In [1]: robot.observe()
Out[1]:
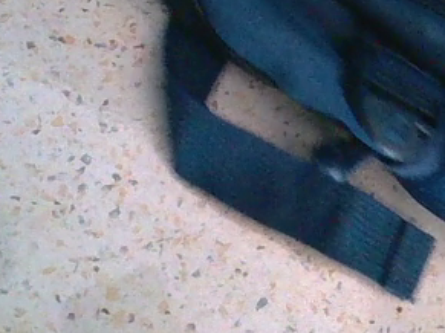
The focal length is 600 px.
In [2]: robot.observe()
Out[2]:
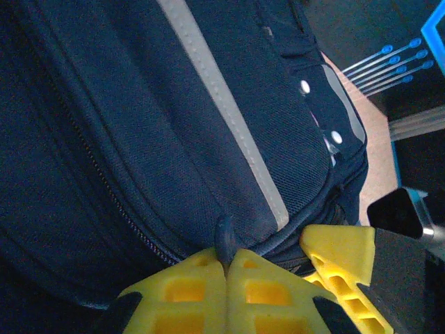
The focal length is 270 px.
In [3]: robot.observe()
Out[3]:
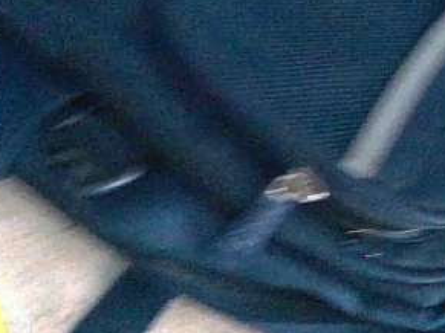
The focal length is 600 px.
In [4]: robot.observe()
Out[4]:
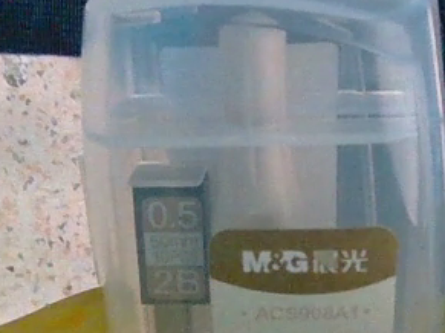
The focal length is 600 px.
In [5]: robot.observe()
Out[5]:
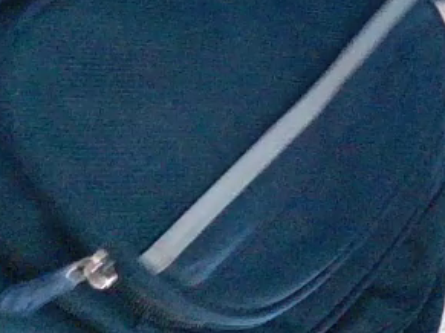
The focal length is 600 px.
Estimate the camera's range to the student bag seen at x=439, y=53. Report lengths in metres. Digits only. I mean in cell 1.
0.188
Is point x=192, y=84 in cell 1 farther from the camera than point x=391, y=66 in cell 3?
nope
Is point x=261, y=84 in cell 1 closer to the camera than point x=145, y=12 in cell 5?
yep
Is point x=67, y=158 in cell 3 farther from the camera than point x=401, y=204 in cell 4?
yep
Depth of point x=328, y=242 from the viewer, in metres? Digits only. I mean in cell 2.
0.149
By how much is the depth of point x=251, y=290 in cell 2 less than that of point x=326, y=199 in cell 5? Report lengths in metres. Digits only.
0.193
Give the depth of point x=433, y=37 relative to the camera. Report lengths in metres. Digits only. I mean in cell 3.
0.235
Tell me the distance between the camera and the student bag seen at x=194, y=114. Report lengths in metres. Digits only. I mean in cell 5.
0.251
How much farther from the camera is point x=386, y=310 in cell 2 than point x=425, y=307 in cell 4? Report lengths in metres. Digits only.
0.041
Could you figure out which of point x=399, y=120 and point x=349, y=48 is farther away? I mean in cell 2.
point x=399, y=120
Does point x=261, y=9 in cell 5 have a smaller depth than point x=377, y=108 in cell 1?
nope
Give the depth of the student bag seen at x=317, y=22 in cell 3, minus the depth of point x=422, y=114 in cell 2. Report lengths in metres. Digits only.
-0.437
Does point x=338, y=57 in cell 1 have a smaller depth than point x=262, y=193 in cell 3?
yep
